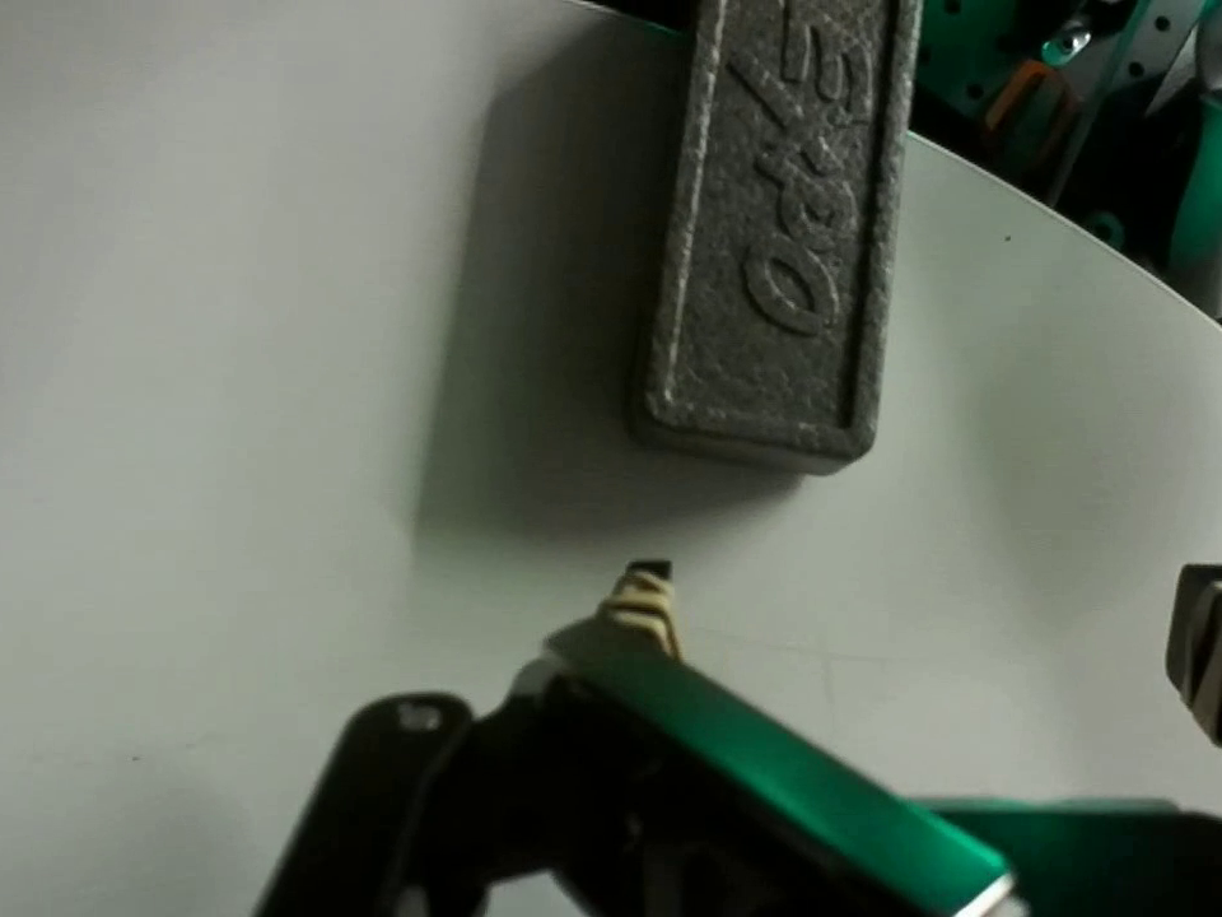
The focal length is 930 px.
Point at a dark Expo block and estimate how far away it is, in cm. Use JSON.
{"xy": [770, 242], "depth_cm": 19.5}
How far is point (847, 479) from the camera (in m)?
0.222
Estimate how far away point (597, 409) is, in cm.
21.2
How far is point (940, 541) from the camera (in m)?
0.224
